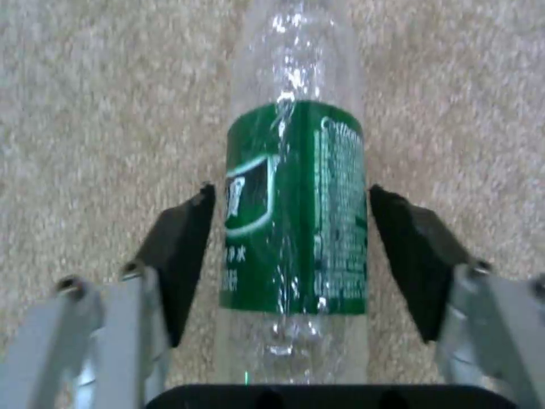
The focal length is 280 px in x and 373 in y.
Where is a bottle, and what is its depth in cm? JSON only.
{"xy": [292, 325], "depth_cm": 9.1}
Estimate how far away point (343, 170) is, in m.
0.10
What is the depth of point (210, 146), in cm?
15.8
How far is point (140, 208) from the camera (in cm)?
15.4
